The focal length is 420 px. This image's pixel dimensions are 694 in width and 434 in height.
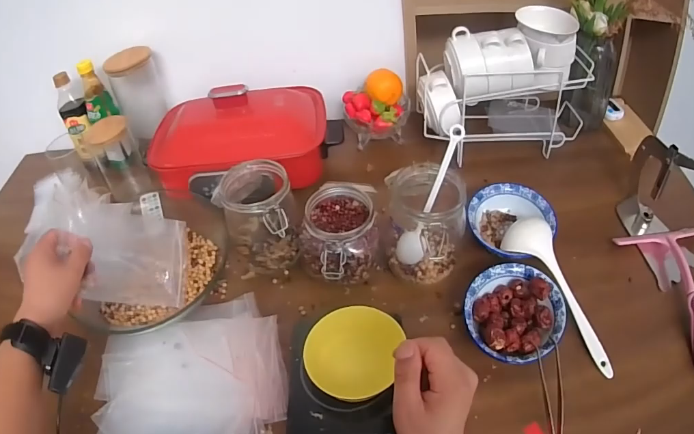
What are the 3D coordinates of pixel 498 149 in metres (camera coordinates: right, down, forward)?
(0.301, -0.124, 0.778)

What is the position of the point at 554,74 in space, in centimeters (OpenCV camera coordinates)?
(37.3, -23.2, 64.1)

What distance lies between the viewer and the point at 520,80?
0.652 metres

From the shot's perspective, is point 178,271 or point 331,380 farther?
point 178,271

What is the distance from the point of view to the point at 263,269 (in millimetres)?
614

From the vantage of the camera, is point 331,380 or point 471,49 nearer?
point 331,380

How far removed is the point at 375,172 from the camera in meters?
0.782

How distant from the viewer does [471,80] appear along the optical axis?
2.120ft

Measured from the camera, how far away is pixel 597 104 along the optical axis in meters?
0.748

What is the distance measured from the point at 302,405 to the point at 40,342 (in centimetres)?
30.1

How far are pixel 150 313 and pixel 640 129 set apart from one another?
1.026 metres

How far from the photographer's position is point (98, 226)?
59.3 centimetres

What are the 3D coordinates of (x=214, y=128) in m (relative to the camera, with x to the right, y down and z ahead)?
(-0.230, -0.155, 0.699)

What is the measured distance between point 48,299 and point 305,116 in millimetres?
506

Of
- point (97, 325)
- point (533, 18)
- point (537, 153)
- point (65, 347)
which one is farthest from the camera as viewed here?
point (537, 153)

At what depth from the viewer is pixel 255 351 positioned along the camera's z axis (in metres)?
0.482

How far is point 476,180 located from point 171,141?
556 millimetres

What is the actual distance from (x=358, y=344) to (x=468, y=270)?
8.66 inches

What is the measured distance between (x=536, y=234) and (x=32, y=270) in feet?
2.194

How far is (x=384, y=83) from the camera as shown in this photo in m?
0.752

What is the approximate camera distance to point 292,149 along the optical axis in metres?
0.689

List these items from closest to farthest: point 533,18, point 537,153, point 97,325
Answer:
point 97,325
point 533,18
point 537,153
